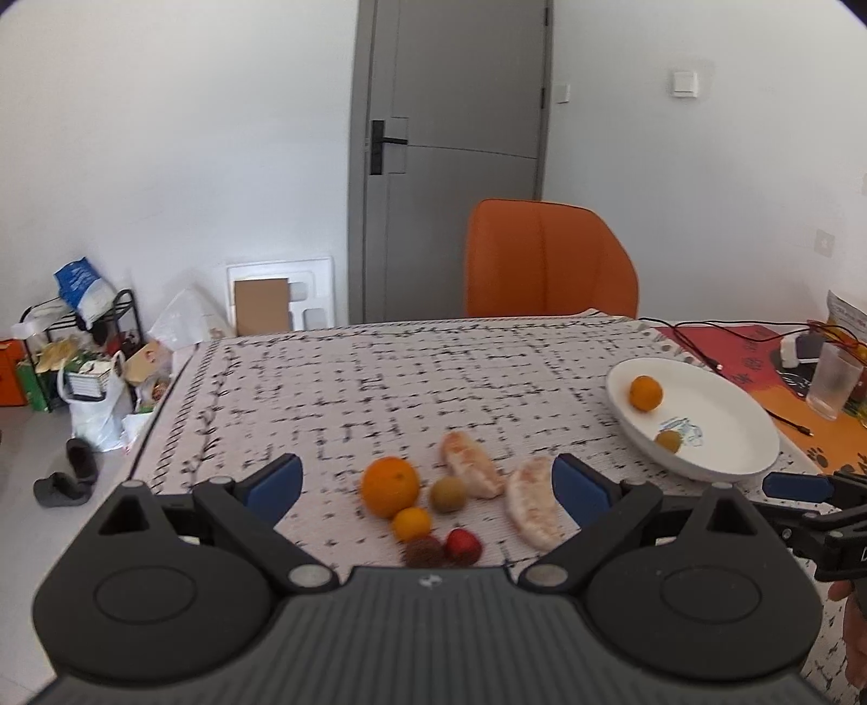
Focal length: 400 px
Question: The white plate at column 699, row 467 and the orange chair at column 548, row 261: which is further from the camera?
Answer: orange chair

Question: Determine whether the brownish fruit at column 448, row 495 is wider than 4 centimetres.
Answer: Nope

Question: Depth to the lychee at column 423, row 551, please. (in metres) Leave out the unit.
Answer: 0.220

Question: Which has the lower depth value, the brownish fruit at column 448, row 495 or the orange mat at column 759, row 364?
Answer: brownish fruit

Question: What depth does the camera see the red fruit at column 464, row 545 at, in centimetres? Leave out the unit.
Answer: 22.5

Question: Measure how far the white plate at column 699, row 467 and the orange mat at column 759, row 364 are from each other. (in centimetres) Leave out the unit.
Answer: 47.4

